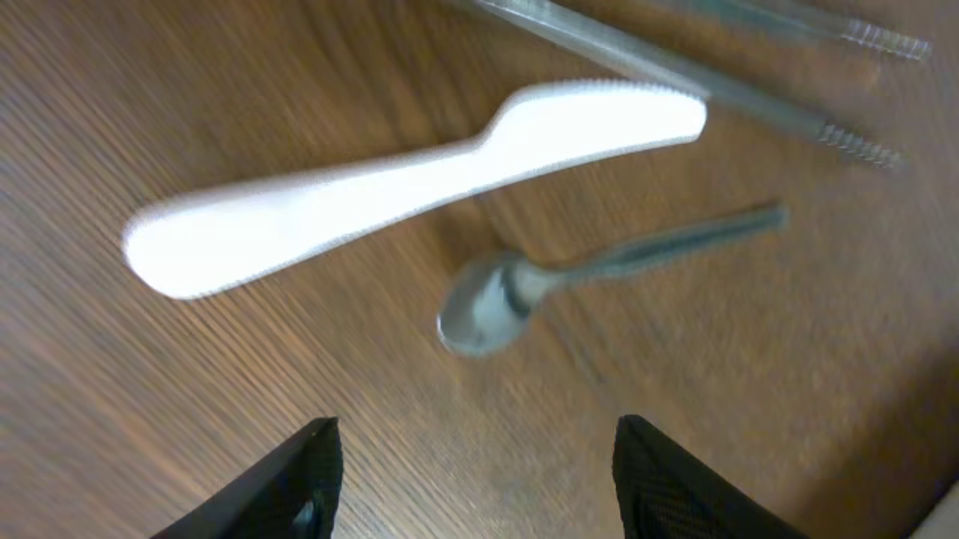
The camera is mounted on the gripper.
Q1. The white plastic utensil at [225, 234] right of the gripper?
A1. No

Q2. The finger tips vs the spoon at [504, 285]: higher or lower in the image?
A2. The finger tips are lower in the image.

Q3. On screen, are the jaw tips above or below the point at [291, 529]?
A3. The jaw tips appear above the point at [291, 529] in the photo.

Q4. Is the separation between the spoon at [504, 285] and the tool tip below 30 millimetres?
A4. No

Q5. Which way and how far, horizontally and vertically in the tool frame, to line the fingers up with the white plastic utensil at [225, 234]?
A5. It's 66 millimetres to the left and 25 millimetres up.

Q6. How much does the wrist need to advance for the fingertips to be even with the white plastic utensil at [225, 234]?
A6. The white plastic utensil at [225, 234]: 47 millimetres.

